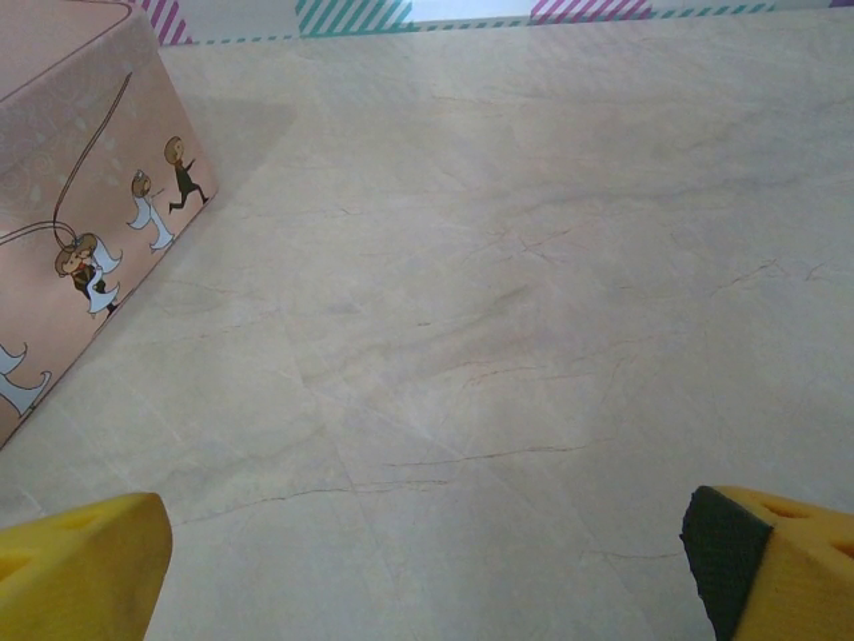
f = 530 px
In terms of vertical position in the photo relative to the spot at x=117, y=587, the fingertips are further up.
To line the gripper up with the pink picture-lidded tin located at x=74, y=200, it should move 12.8 centimeters left and 2.9 centimeters up.
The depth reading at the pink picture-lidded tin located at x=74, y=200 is 18.9 centimeters.
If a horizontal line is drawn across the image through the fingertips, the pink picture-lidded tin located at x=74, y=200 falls above it.
